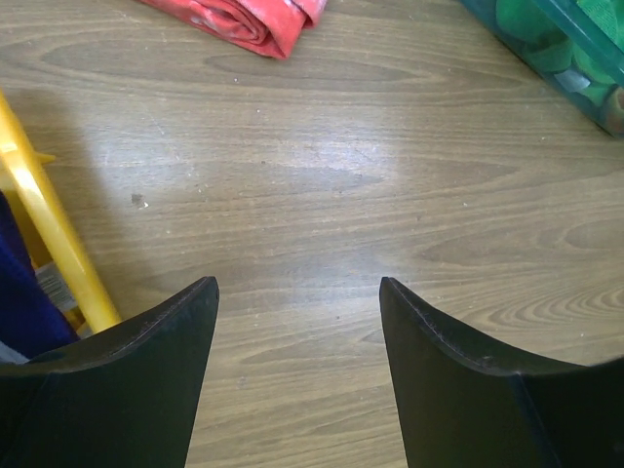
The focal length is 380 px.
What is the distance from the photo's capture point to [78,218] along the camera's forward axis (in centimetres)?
24.5

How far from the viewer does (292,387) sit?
30.3 centimetres

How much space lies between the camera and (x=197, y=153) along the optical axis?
26.0 centimetres

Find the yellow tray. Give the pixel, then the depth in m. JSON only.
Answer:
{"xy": [49, 234], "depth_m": 0.187}

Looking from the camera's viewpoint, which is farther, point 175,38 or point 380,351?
point 380,351

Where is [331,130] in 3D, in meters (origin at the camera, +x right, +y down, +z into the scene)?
(0.012, -0.081, 0.284)

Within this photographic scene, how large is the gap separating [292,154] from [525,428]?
0.806 ft

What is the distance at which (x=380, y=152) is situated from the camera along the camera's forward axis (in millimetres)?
297

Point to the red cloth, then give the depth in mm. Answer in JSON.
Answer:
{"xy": [244, 19], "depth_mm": 231}

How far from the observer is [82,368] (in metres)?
0.065

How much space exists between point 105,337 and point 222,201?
19.0cm

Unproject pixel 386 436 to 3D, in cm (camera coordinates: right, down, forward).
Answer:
(6.4, 17.4, 33.4)

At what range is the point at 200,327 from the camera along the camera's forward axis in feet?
0.416

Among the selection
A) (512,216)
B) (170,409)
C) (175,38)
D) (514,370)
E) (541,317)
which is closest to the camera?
(514,370)

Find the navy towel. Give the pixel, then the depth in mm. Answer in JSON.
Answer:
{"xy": [19, 283], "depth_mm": 189}

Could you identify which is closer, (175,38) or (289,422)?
(175,38)

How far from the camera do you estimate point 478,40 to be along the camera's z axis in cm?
30.8

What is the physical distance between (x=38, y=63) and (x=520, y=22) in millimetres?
325

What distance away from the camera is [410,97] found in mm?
298

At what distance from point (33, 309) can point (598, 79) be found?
40.5 cm
